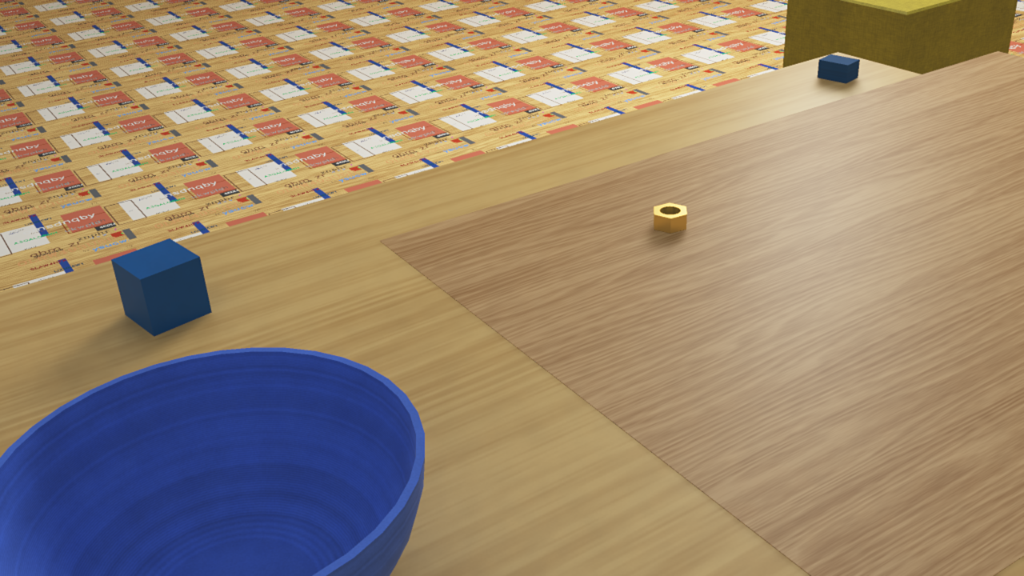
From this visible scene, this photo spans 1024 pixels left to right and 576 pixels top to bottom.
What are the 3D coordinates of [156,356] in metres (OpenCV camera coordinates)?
(-0.180, 0.035, 0.537)

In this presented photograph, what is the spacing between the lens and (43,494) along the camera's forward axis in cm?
37.6

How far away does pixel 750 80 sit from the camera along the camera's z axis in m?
0.877

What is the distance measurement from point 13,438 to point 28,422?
0.012 meters

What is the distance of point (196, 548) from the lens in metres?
0.403

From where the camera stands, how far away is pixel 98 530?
389 mm

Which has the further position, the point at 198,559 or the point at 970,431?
the point at 970,431

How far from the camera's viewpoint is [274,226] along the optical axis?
669 mm

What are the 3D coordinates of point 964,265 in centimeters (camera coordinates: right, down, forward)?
(24.7, -1.2, 57.8)

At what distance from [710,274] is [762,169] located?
0.516 ft

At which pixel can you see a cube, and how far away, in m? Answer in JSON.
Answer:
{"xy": [162, 286], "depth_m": 0.549}

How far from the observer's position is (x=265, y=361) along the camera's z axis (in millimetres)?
416

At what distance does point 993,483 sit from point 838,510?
0.214ft

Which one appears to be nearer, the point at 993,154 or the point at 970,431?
the point at 970,431

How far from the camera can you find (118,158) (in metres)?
2.565

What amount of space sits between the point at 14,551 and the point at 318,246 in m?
0.313

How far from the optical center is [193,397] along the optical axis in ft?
1.367

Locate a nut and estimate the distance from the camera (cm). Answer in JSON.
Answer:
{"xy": [670, 218], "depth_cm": 62.6}

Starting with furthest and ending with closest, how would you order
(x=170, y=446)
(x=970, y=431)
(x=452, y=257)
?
(x=452, y=257) > (x=970, y=431) > (x=170, y=446)
